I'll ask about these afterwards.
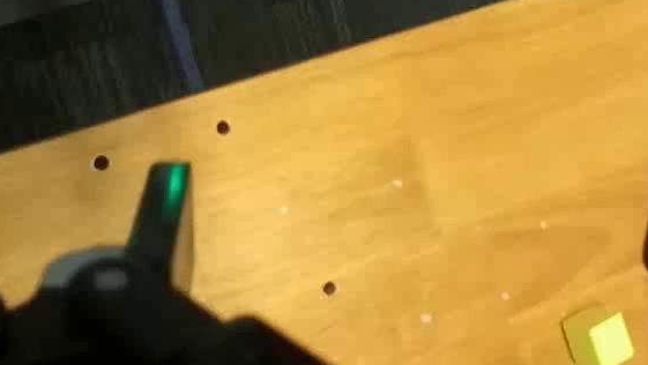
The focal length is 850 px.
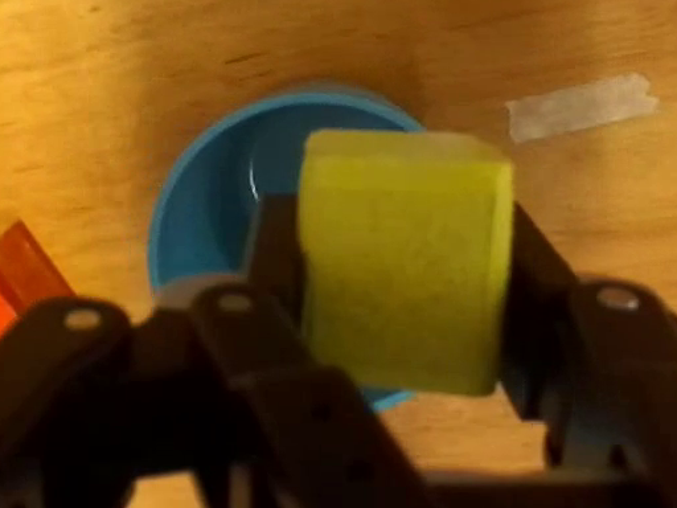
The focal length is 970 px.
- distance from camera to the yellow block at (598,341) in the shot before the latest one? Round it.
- 65 cm
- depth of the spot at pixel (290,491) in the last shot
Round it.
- 9 cm
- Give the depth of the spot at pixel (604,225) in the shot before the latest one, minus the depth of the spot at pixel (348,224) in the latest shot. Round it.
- 51 cm
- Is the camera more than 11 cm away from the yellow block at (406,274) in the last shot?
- yes
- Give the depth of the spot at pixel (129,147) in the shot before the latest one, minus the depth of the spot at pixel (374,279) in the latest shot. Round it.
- 40 cm
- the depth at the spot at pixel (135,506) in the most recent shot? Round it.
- 35 cm
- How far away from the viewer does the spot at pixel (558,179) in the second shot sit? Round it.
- 30 cm
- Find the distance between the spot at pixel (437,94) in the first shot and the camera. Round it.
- 61 cm
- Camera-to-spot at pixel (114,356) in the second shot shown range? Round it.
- 11 cm
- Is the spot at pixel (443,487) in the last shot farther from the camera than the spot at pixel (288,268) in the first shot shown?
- no
